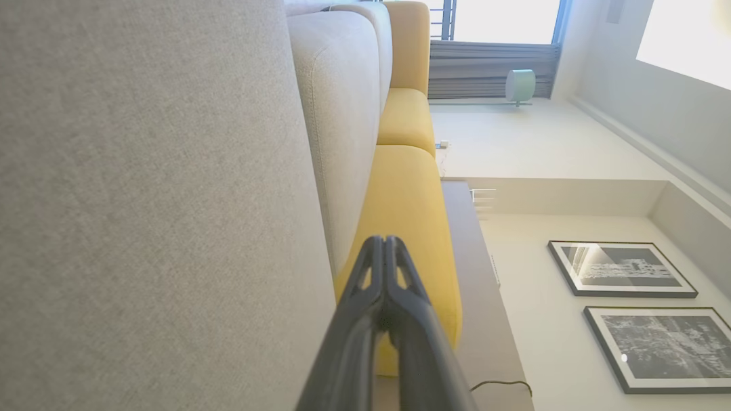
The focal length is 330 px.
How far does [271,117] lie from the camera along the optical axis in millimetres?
308

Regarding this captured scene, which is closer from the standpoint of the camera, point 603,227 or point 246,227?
point 246,227

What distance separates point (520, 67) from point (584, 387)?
3.318m

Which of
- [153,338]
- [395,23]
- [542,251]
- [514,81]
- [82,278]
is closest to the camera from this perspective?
[82,278]

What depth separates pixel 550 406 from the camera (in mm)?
1101

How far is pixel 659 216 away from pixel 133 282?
101.98 inches

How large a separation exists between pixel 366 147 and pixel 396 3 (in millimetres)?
2051

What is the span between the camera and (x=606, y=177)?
2.006 meters

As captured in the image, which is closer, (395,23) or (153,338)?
(153,338)

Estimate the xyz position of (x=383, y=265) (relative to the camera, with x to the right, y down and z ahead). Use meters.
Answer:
(0.005, 0.016, 0.089)

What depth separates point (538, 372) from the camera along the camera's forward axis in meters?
1.211

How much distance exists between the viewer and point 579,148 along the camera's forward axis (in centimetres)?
241.6

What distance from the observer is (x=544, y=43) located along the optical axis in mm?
3457

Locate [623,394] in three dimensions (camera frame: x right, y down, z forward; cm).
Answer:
(95.0, 69.7, 111.2)

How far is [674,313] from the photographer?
4.455 ft

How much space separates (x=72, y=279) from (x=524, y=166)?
2.380 meters

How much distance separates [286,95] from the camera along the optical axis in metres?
0.352

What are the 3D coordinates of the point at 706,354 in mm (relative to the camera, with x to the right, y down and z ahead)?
(1383, 604, 1188)

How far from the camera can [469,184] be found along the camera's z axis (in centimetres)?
211.9

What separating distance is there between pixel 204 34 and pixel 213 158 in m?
0.076

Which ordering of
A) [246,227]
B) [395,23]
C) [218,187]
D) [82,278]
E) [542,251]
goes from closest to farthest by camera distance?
[82,278] → [218,187] → [246,227] → [542,251] → [395,23]

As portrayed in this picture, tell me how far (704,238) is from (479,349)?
1.541 m

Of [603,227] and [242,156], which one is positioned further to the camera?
[603,227]
